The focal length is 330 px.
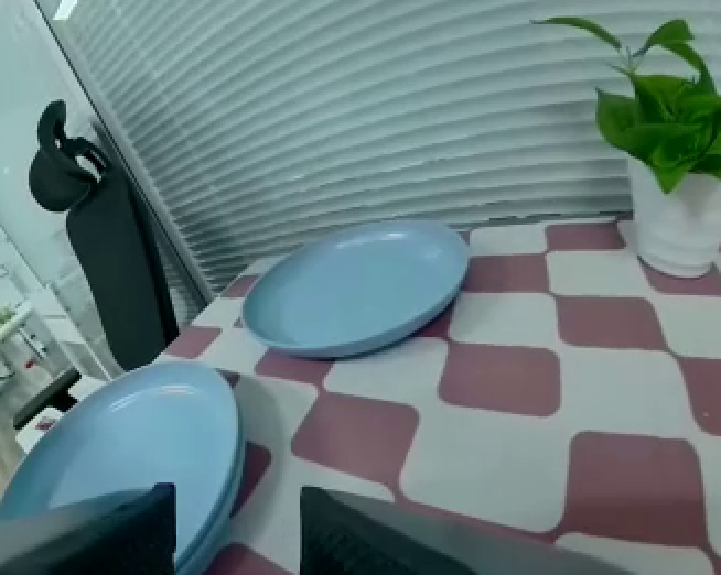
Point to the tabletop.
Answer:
[585, 419]

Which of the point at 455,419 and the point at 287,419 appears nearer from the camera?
the point at 455,419

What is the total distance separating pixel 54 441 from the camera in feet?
0.60

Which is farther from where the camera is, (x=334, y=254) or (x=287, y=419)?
(x=334, y=254)

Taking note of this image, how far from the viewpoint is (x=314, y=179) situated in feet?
1.70

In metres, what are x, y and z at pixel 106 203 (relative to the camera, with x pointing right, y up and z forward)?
(-0.416, 0.159, 0.451)

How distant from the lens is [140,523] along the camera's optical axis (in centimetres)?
5.8

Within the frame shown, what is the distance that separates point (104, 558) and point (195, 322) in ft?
1.48

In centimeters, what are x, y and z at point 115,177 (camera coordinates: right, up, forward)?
(-35.4, 18.2, 40.3)

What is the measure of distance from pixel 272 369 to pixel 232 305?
0.19m

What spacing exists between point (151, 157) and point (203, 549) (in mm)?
692

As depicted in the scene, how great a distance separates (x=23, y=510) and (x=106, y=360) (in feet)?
3.19

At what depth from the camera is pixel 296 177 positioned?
0.53 meters

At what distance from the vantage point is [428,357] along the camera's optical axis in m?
0.28

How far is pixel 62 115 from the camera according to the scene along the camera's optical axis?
41.2 cm

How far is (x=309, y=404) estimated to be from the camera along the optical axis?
0.27 meters

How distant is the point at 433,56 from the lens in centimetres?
38.5
